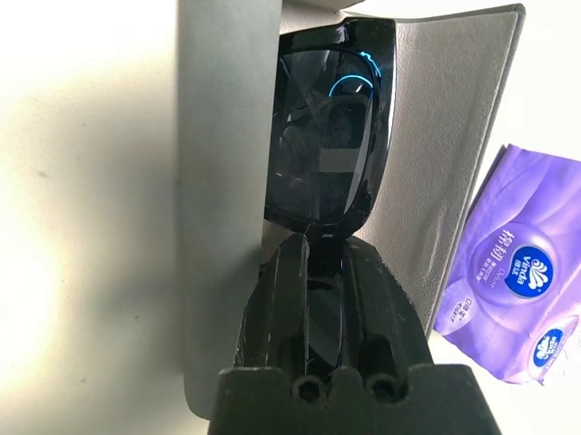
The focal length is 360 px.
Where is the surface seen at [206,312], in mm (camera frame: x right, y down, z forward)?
(-28, 33, 126)

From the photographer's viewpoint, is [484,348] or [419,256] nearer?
[419,256]

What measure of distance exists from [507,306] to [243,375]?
17.6 cm

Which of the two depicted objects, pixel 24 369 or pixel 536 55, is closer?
pixel 24 369

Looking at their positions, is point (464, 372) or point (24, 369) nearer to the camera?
point (464, 372)

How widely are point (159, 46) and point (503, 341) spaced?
8.12 inches

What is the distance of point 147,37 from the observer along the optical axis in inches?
4.01

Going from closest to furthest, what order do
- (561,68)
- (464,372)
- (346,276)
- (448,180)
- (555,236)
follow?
(464,372) → (346,276) → (448,180) → (555,236) → (561,68)

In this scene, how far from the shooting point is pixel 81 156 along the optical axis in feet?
0.343

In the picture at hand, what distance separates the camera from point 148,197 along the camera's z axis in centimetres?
11.9

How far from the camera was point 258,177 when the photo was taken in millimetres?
109

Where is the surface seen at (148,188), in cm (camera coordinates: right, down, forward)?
(-4.6, -1.0, 11.8)

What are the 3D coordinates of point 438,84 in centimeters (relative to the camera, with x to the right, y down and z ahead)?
(5.3, -4.7, 12.5)

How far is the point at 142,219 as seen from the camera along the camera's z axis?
12.1cm

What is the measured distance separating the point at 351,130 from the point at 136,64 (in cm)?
6.6

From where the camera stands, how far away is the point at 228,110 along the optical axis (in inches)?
3.89

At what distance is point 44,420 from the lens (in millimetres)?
131

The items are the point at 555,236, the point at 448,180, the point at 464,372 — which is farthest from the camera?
the point at 555,236

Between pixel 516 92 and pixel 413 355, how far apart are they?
0.617 ft

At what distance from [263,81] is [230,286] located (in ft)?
0.216

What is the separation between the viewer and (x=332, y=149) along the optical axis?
0.369 ft

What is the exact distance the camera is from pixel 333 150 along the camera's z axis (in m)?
0.113

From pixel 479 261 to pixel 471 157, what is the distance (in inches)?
4.32
